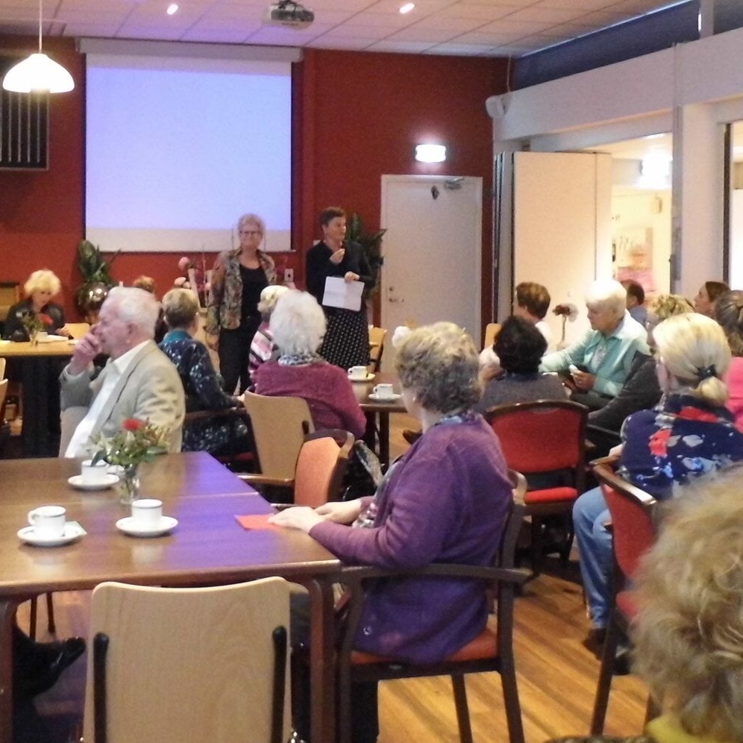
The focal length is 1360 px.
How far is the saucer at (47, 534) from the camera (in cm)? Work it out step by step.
Edge pixels: (18, 538), (86, 531)
Real size ≈ 16.5 cm
Size in pixels = √((86 - 18)² + (538 - 531)²) = 68 px
Depth = focal length · real size / size in pixels = 1360 · 16.5 / 68 = 330.0 cm
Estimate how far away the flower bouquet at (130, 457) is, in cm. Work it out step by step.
Edge pixels: (110, 466), (160, 428)
Real size ≈ 17.5 cm
Size in pixels = √((160 - 110)² + (466 - 428)²) = 63 px
Depth = focal length · real size / size in pixels = 1360 · 17.5 / 63 = 377.8 cm
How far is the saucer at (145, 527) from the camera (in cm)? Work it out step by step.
Edge pixels: (115, 526), (178, 525)
Real size ≈ 15.6 cm
Size in pixels = √((178 - 115)² + (526 - 525)²) = 63 px
Depth = focal length · real size / size in pixels = 1360 · 15.6 / 63 = 336.8 cm
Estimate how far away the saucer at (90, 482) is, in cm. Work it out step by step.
Edge pixels: (67, 483), (119, 481)
Real size ≈ 15.6 cm
Size in pixels = √((119 - 67)² + (483 - 481)²) = 52 px
Depth = focal length · real size / size in pixels = 1360 · 15.6 / 52 = 408.0 cm
